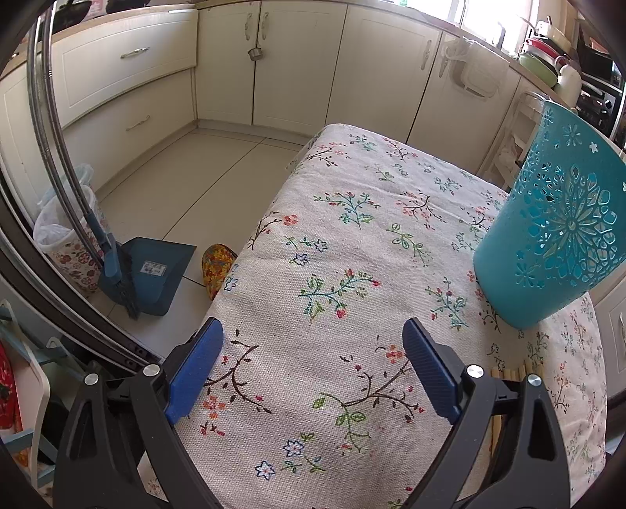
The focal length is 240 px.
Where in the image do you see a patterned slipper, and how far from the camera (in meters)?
(217, 266), 0.524 meters

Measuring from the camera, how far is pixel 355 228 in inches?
7.09

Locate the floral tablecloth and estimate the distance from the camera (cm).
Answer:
[352,251], 16.6 cm

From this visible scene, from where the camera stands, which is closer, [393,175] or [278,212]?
[278,212]

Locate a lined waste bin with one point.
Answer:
(63, 235)

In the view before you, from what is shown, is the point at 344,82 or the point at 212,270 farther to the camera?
the point at 344,82

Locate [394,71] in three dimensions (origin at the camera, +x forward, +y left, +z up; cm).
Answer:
(68.9, -31.9, 70.4)

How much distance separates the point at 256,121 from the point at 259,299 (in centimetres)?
115.9

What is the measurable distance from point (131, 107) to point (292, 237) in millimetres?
1036

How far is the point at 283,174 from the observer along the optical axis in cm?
93.6

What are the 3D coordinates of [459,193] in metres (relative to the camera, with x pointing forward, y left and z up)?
(0.251, -0.184, 0.076)

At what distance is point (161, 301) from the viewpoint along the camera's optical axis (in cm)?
51.0

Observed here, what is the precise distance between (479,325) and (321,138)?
257mm

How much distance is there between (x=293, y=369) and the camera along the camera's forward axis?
0.112m

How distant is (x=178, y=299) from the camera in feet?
1.810

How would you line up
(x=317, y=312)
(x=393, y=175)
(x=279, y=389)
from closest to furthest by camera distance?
1. (x=279, y=389)
2. (x=317, y=312)
3. (x=393, y=175)

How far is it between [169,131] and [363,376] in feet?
4.258

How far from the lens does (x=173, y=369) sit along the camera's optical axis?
70 millimetres

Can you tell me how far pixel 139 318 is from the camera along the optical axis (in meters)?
0.493

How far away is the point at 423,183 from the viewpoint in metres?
0.242
